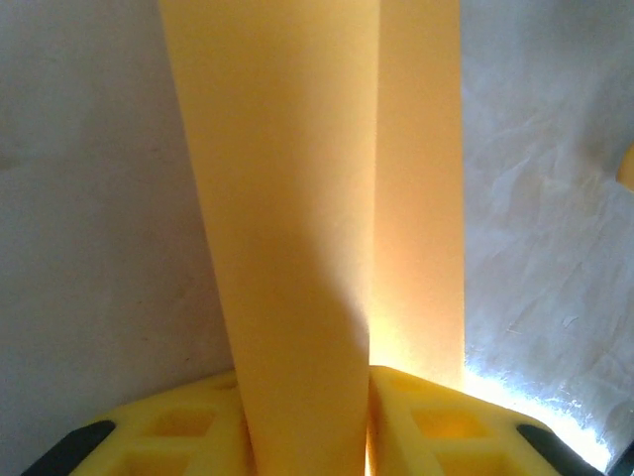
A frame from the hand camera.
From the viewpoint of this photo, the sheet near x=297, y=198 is 6 cm away.
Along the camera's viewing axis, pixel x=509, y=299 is 15 cm out.
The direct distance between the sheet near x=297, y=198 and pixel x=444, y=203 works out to 7 cm.
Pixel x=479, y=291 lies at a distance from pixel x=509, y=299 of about 2 cm.
